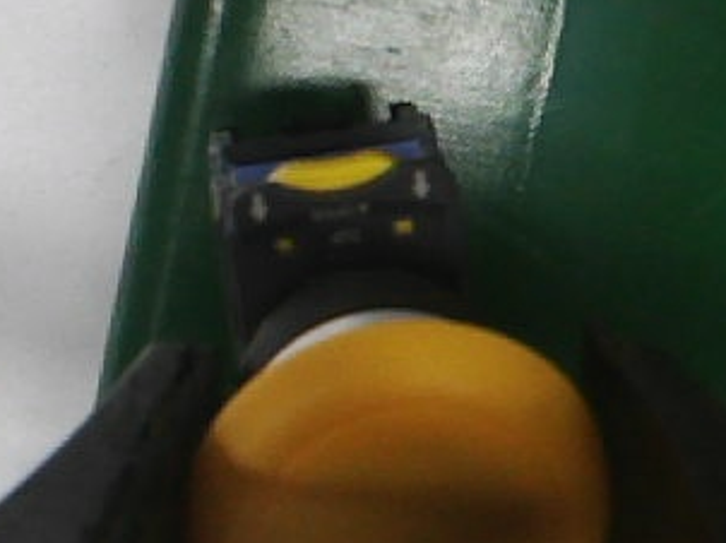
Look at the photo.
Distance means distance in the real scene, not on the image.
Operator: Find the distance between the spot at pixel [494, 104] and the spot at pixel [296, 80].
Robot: 3 centimeters
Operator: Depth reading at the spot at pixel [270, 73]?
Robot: 18 centimeters
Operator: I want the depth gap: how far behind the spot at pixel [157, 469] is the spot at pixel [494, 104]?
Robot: 9 centimeters
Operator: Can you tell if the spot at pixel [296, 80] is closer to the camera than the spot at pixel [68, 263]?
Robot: yes
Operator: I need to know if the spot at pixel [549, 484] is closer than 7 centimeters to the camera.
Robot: no
